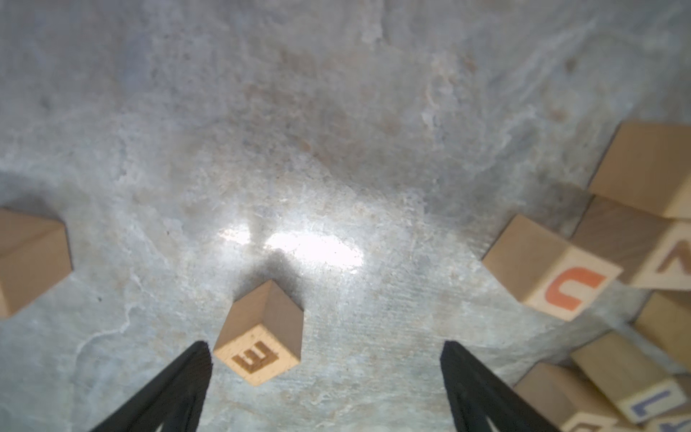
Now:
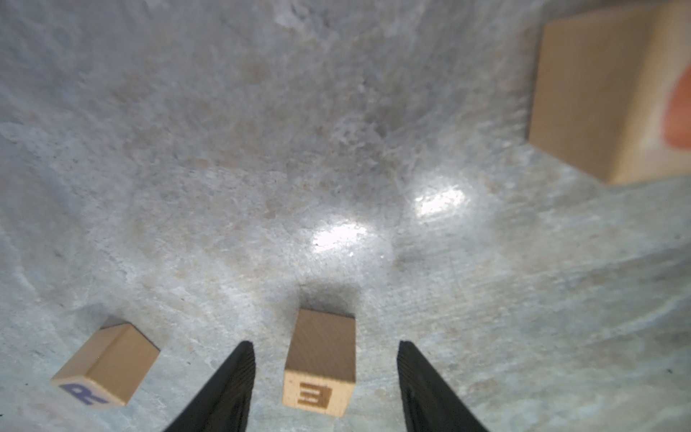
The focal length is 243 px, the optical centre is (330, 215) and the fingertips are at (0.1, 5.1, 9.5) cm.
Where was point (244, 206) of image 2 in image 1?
[307, 194]
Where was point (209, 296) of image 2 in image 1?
[202, 244]
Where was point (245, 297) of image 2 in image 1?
[238, 263]
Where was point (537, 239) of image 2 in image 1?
[453, 315]
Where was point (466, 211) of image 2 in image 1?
[433, 281]
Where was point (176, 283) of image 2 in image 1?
[177, 214]
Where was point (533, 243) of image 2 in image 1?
[450, 317]
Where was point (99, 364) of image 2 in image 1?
[10, 256]
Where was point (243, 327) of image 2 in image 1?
[209, 288]
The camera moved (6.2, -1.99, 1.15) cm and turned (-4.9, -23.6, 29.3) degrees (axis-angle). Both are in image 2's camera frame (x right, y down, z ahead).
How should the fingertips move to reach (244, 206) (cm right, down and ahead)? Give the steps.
In image 1: (307, 194)
Lens distortion: small
Corrected for the turn = (307, 194) rotated by (4.9, 23.6, -29.3) degrees = (392, 161)
Shift in x = 392 - 244 = 148 px
Pixels from centre = 392 - 330 = 62 px
Depth = (focal length × move right - pixels from centre × move ahead) / shift = (243 × 6.2 - 62 × 1.15) / 148 = (1506.6 - 71.3) / 148 = 1435.3 / 148 = 9.7 cm
Right of the camera = (x - centre x) × depth / focal length = (244 - 330) × 9.7 / 243 = -3.4 cm
Down from the camera = (y - centre y) × depth / focal length = (206 - 215) × 9.7 / 243 = -0.4 cm
Offset = (right, down, depth) - fingertips = (-3.4, -0.4, 9.7) - (0.1, 5.1, 9.5) = (-3.5, -5.5, 0.2) cm
Between the fingers? no
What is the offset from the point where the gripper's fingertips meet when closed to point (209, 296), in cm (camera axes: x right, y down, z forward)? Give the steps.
In image 1: (202, 244)
Lens distortion: small
Corrected for the turn = (202, 244) rotated by (4.9, 23.6, -29.3) degrees = (331, 250)
Shift in x = 331 - 209 = 122 px
Pixels from centre = 331 - 330 = 1 px
Depth = (focal length × move right - pixels from centre × move ahead) / shift = (243 × 6.2 - 1 × 1.15) / 122 = (1506.6 - 1.15) / 122 = 1505.45 / 122 = 12.3 cm
Right of the camera ≈ -6.2 cm
Down from the camera ≈ 3.8 cm
Offset = (right, down, depth) - fingertips = (-6.2, 3.8, 12.3) - (0.1, 5.1, 9.5) = (-6.3, -1.3, 2.8) cm
Between the fingers? no
